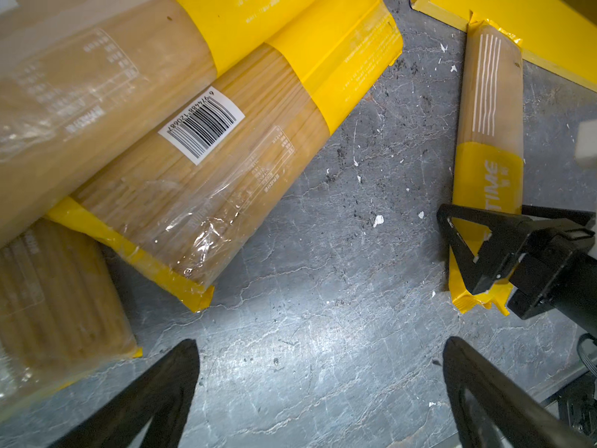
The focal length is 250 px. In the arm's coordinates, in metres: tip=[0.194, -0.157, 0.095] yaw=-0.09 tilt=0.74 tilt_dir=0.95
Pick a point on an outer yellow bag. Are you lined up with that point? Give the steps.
Outer yellow bag: at (177, 212)
Going straight down, the gripper lands at: (266, 310)
Gap right in the picture ≈ -0.055 m
Gap up in the picture ≈ 0.055 m
Picture right, in the arm's axes = (cos(yaw), sin(yaw)) = (cos(-0.09), sin(-0.09)) = (0.996, -0.090)
Picture up, in the arm's axes = (-sin(yaw), cos(yaw)) = (0.090, 0.996)
Move = gap right × picture right + gap up × picture up = -0.055 × (0.996, -0.090) + 0.055 × (0.090, 0.996) = (-0.050, 0.060) m
Target = tip + move = (0.194, -0.157) + (-0.050, 0.060) = (0.144, -0.097) m
Distance to move = √((-0.050)² + 0.060²) = 0.078 m
Lined up (within 0.02 m)? 0.078 ≥ 0.02, so no
